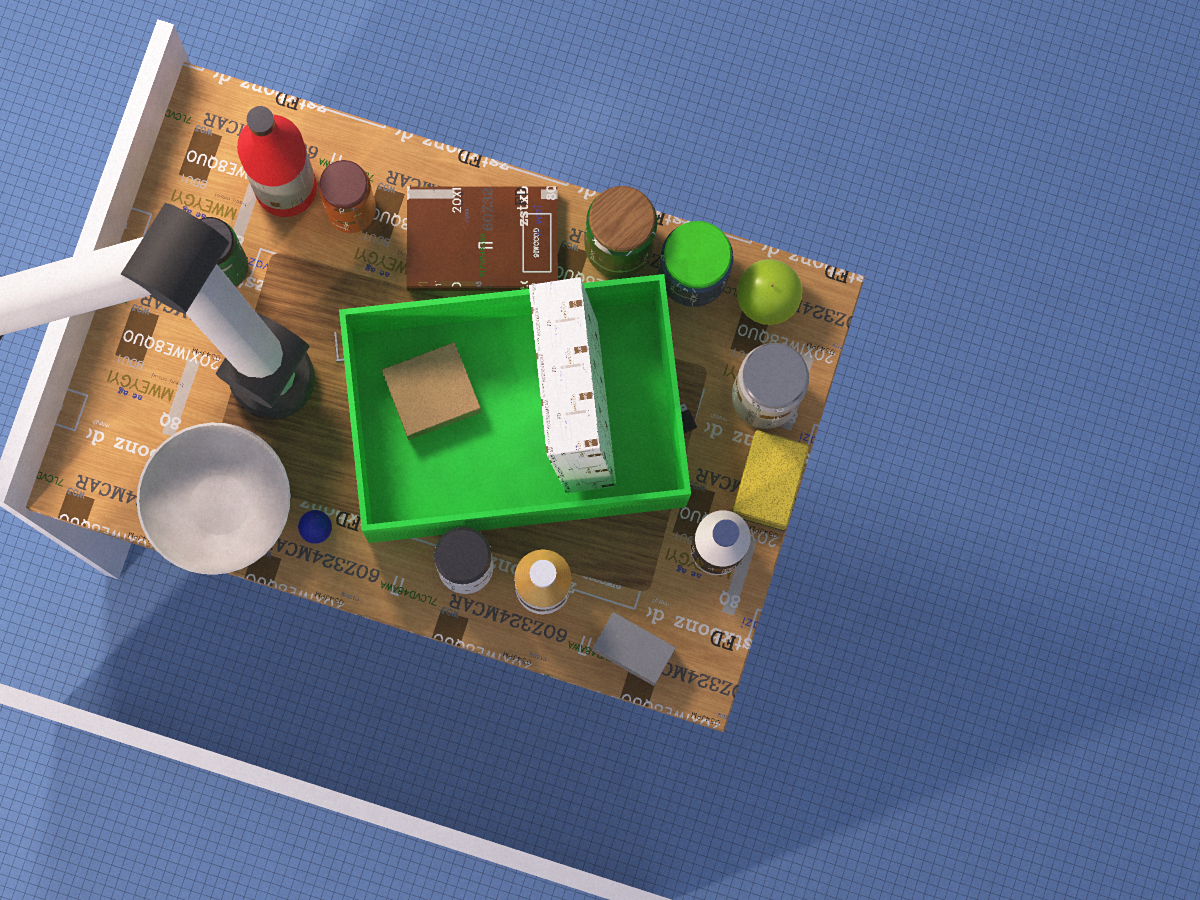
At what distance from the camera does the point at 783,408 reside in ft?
10.20

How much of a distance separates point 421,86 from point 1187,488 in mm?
1289

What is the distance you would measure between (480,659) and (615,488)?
77.4 cm

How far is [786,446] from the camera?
319.1cm

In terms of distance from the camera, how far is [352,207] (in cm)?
314.7

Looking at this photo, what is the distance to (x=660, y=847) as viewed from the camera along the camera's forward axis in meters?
3.88

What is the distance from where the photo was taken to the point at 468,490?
3210 mm

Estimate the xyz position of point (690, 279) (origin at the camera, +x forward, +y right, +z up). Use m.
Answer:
(3.150, 0.106, 0.200)

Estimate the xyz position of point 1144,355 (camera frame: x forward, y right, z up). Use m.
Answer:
(4.008, 0.811, 0.141)

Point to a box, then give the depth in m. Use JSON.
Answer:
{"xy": [431, 391], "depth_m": 3.194}

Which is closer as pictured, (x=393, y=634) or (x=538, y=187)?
(x=538, y=187)

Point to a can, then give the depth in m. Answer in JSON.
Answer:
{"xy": [464, 560], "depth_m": 3.078}

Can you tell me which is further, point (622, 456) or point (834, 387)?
point (834, 387)

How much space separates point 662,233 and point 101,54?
46.45 inches

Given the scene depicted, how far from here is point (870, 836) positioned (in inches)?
153.22

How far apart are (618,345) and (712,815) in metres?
0.93

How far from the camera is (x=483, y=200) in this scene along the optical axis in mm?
3245

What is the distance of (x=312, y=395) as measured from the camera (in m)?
3.23
